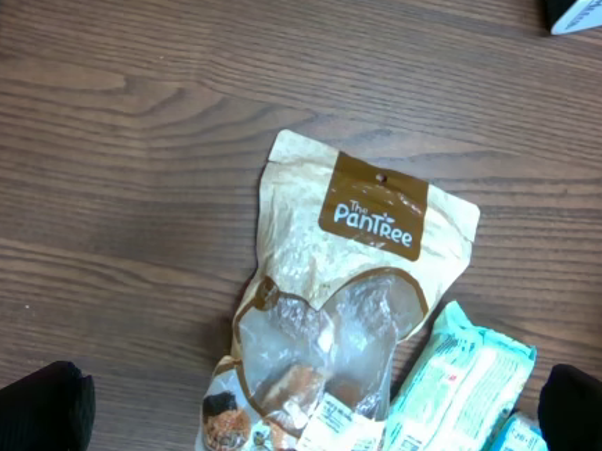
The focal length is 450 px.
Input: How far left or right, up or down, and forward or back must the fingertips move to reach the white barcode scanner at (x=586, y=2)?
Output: Right by 7.2 inches, up by 3.1 inches, forward by 10.0 inches
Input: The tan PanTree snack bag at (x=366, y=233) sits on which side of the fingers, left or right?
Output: Right
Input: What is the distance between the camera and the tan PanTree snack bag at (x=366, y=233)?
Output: ~11.2 inches
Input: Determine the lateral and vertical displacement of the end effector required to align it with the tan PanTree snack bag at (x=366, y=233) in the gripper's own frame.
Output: Right by 1.6 inches, down by 2.2 inches
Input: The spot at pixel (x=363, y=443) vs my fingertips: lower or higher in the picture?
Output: Lower
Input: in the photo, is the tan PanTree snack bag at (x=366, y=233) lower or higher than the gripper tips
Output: Higher
